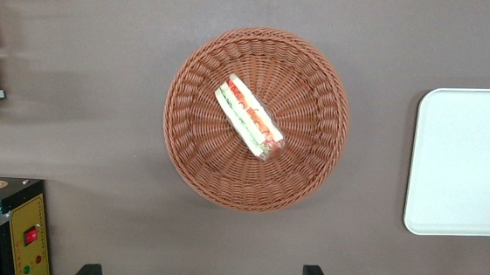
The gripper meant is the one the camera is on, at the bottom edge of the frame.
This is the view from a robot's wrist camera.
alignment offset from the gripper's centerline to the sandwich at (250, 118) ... 4.3 centimeters right / 6.0 centimeters up
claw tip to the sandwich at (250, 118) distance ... 34.9 centimeters
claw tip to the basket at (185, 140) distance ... 42.4 centimeters
